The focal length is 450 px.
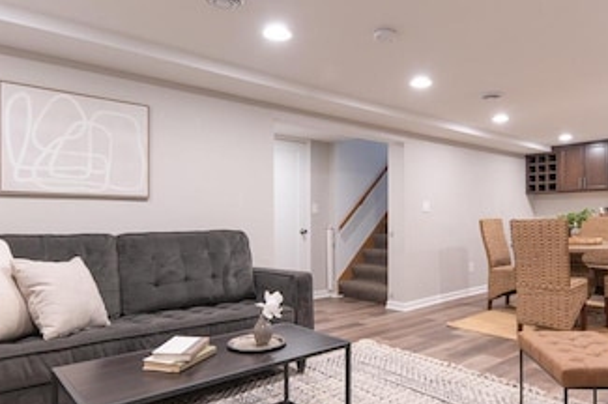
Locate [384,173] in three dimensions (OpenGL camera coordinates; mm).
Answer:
(1267, 422, -6724)

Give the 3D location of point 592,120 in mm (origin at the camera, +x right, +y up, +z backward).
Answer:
(3370, 939, -4900)

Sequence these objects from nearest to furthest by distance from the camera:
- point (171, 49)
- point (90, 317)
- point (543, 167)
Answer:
1. point (90, 317)
2. point (171, 49)
3. point (543, 167)

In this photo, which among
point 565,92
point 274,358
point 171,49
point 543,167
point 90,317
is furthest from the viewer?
point 543,167

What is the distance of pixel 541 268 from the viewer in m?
3.81

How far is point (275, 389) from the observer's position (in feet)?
9.16

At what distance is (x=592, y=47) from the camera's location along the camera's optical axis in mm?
2864

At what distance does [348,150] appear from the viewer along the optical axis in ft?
20.7

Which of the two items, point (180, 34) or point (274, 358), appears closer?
point (274, 358)

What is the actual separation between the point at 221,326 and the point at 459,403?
1.46 meters

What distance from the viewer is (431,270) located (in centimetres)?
544

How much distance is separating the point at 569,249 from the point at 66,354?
3883 millimetres

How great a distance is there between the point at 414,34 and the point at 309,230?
3.52m

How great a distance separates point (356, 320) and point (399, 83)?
2.41m

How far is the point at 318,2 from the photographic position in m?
2.46

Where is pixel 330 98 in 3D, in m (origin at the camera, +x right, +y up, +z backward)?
(0.27, 0.91, -4.03)

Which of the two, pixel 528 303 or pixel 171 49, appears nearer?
pixel 171 49

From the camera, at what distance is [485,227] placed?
5145 millimetres

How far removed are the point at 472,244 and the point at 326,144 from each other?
243cm

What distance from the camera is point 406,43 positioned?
9.67 ft

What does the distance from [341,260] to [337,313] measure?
126 cm

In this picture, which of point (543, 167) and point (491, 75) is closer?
point (491, 75)

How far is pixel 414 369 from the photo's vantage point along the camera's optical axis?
3.02m
